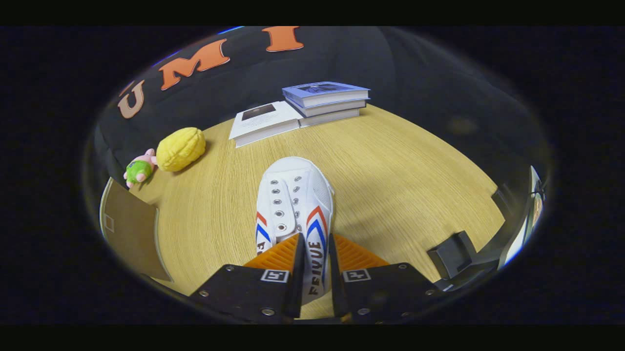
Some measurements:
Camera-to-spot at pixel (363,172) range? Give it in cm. 23.5
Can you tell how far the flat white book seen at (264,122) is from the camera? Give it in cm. 34.8
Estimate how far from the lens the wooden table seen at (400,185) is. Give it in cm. 21.0
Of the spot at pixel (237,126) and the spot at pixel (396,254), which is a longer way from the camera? spot at pixel (237,126)
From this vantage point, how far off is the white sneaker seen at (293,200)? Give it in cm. 15.9
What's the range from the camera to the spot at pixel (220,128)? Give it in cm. 46.3
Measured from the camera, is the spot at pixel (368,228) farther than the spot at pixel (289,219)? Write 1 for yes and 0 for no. 1
